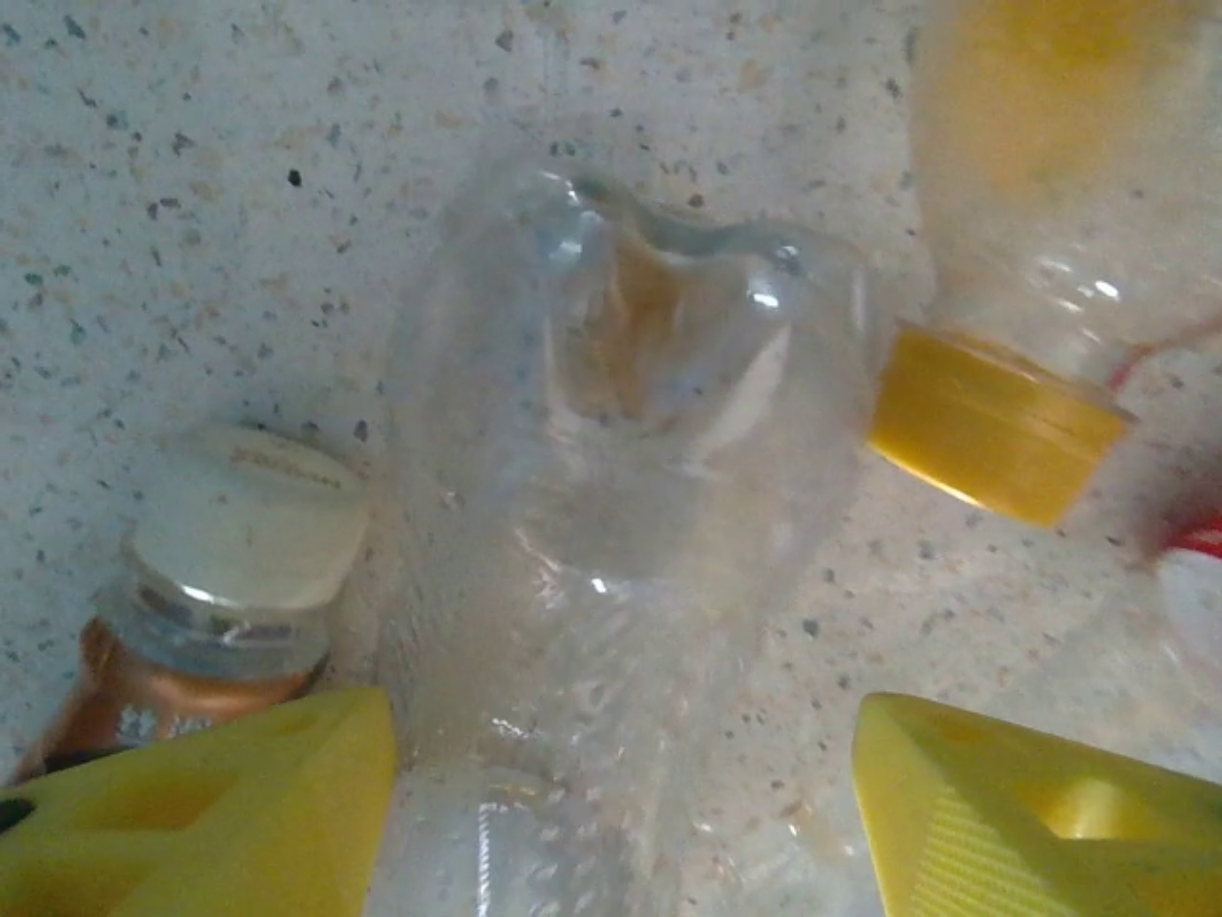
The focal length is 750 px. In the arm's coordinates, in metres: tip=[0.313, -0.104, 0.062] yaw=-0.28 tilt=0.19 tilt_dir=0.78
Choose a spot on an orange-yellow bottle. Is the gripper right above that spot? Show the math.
Orange-yellow bottle: pixel (1066, 115)
Going straight down, the gripper lands at: (600, 575)
Gap right in the picture ≈ 0.077 m
Gap up in the picture ≈ 0.077 m
Picture right, in the arm's axes = (cos(yaw), sin(yaw)) = (cos(-0.28), sin(-0.28)) = (0.961, -0.276)
Picture up, in the arm's axes = (-sin(yaw), cos(yaw)) = (0.276, 0.961)
Move = gap right × picture right + gap up × picture up = 0.077 × (0.961, -0.276) + 0.077 × (0.276, 0.961) = (0.095, 0.053) m
New position = tip + move = (0.313, -0.104) + (0.095, 0.053) = (0.408, -0.051) m
Distance to move = √(0.095² + 0.053²) = 0.109 m
Lined up (within 0.02 m)? 0.109 ≥ 0.02, so no
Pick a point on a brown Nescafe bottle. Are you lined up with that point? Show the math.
Brown Nescafe bottle: pixel (205, 635)
Going straight down, the gripper lands at: (600, 575)
Gap right in the picture ≈ -0.058 m
Gap up in the picture ≈ 0.004 m
Picture right, in the arm's axes = (cos(yaw), sin(yaw)) = (cos(-0.28), sin(-0.28)) = (0.961, -0.276)
Picture up, in the arm's axes = (-sin(yaw), cos(yaw)) = (0.276, 0.961)
Move = gap right × picture right + gap up × picture up = -0.058 × (0.961, -0.276) + 0.004 × (0.276, 0.961) = (-0.055, 0.020) m
New position = tip + move = (0.313, -0.104) + (-0.055, 0.020) = (0.258, -0.084) m
Distance to move = √((-0.055)² + 0.020²) = 0.059 m
Lined up (within 0.02 m)? 0.059 ≥ 0.02, so no
